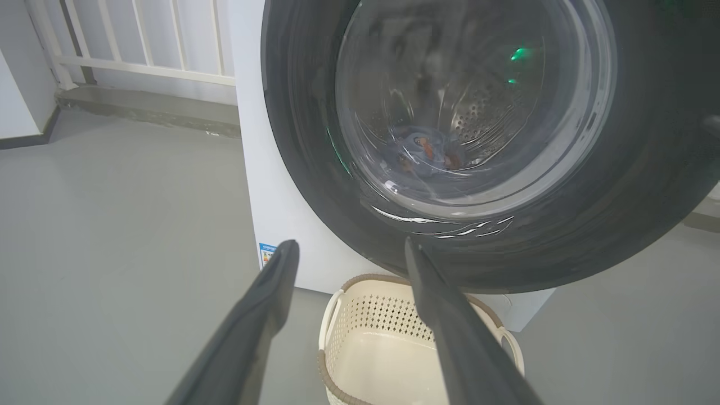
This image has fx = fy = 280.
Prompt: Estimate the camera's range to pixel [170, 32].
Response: The distance between the lens and pixel [170, 32] is 1129 mm.

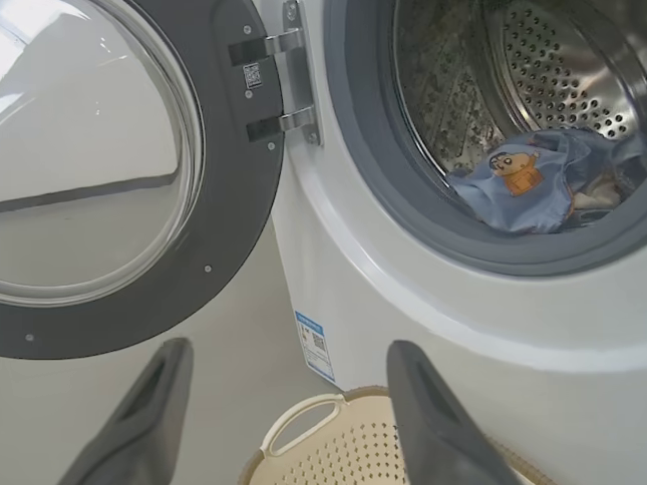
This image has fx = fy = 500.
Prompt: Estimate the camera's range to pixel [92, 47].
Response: The distance between the lens and pixel [92, 47] is 419 mm.

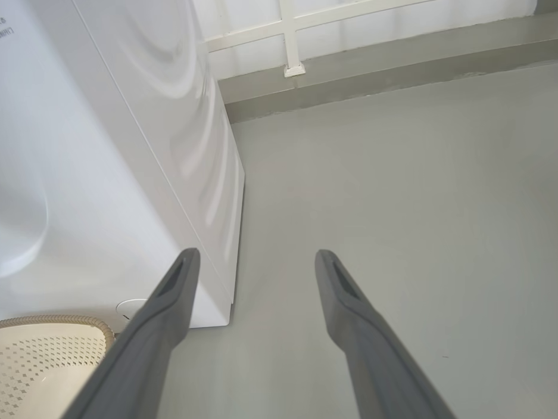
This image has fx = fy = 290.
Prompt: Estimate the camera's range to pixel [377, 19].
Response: The distance between the lens and pixel [377, 19] is 1126 mm.

